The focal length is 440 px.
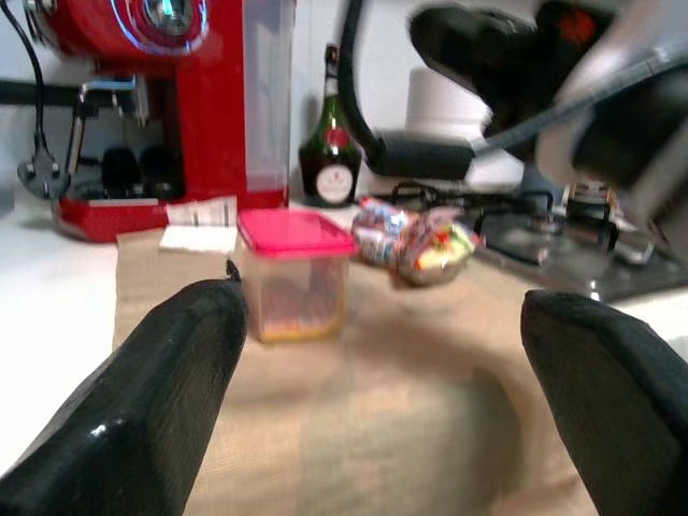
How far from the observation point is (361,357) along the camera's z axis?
0.842ft

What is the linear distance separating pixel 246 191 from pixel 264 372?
0.985ft

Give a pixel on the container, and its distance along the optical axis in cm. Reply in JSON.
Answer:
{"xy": [292, 274], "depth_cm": 25.4}

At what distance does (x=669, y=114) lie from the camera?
13.2cm

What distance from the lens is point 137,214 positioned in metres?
0.446

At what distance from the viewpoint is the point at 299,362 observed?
248mm

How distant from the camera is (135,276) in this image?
0.361m

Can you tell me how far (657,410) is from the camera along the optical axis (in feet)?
0.195

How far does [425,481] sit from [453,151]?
0.580 ft

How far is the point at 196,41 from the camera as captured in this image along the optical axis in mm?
427

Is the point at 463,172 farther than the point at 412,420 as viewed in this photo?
No

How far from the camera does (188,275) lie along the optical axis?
1.211 ft

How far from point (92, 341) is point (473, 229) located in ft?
1.257

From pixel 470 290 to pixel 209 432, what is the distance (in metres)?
0.316

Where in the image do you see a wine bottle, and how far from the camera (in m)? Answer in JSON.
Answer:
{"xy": [325, 151], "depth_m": 0.641}

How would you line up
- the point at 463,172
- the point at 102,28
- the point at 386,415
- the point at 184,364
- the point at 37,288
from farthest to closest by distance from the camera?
the point at 102,28 > the point at 37,288 > the point at 386,415 > the point at 463,172 > the point at 184,364

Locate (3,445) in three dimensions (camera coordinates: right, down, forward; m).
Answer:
(-0.141, 0.077, 0.178)

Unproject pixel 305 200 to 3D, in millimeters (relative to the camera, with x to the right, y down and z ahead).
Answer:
(-66, -89, 677)

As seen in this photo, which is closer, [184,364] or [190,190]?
[184,364]
